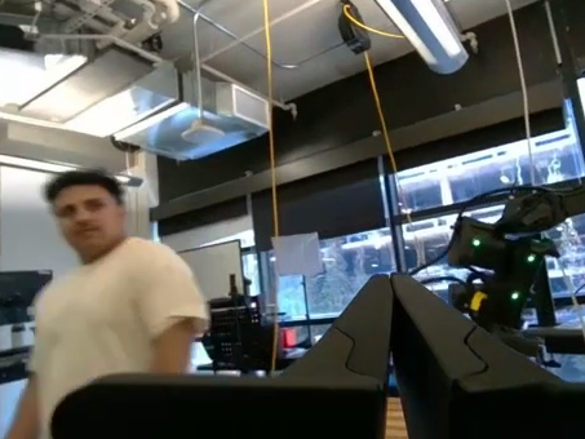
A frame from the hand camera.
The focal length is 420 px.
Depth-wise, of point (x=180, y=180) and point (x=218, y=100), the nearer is point (x=218, y=100).
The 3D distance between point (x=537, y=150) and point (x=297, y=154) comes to two hundred four centimetres.
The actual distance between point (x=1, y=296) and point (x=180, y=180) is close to one hundred ninety-seven centimetres.
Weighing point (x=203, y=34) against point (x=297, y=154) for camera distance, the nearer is point (x=203, y=34).
